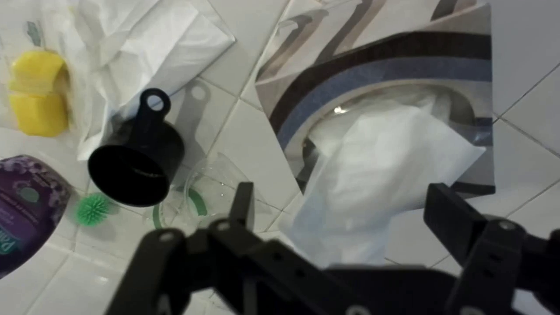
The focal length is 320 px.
When packing a bag, which of the green spiky ball or the black measuring cup is the bulkier item to fit in?
Answer: the black measuring cup
If each had a box made to fit it snugly and you swapped their boxes, which would rattle around loosely, the black measuring cup or the green spiky ball?
Answer: the green spiky ball
With 12 o'clock as straight ahead, which is closer to the direction of the black measuring cup for a viewer at the camera looking where it looks: 9 o'clock or 3 o'clock?
Answer: 9 o'clock
